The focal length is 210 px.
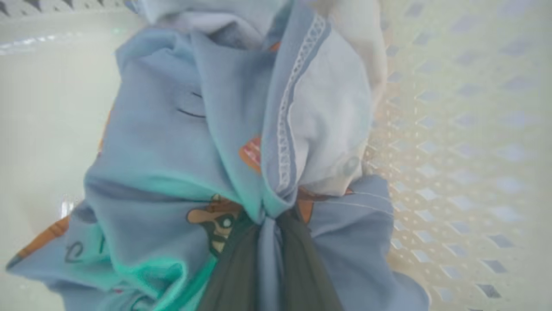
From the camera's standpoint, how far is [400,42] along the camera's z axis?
0.528 feet

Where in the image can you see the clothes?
(172,143)

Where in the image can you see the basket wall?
(465, 129)
